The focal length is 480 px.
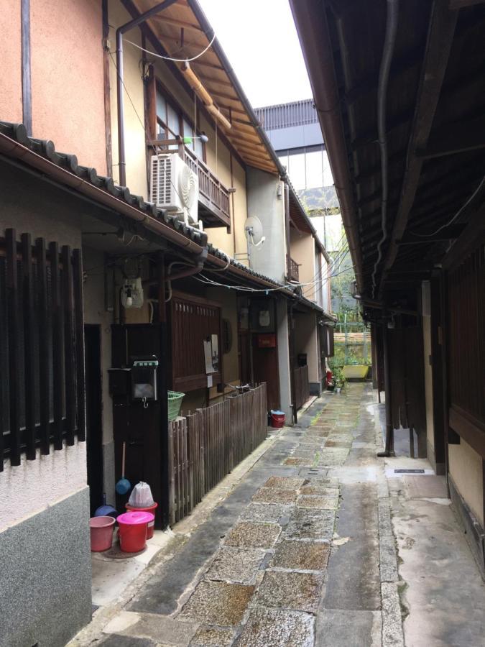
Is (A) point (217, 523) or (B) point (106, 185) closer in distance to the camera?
(B) point (106, 185)

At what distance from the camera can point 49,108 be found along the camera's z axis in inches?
234

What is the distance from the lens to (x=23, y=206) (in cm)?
389

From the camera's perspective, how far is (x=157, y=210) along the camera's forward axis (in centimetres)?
515

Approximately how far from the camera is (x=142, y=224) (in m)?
5.09

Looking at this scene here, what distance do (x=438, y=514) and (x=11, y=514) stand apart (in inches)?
219

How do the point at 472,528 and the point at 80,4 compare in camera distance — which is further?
the point at 80,4

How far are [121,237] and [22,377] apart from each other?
1882 mm

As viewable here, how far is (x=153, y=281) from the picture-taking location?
6.96 m

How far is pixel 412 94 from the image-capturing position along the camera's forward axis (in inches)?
115

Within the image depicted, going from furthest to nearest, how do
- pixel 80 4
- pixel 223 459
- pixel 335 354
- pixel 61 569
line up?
pixel 335 354 → pixel 223 459 → pixel 80 4 → pixel 61 569

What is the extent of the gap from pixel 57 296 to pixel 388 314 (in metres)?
11.8

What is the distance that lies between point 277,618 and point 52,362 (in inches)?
120

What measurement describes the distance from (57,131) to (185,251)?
2.16 metres

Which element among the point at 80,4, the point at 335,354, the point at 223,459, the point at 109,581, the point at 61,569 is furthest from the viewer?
the point at 335,354

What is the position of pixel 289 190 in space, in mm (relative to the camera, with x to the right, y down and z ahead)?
(1547, -4391, 16031)

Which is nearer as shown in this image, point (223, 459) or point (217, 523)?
point (217, 523)

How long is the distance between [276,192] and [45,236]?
1215cm

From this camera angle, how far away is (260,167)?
1528cm

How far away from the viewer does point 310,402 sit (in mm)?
19922

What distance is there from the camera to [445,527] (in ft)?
20.5

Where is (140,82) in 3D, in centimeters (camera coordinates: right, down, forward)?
(-173, -410, 823)

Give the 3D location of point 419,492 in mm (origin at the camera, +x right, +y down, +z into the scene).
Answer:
(2803, 2673, 7645)
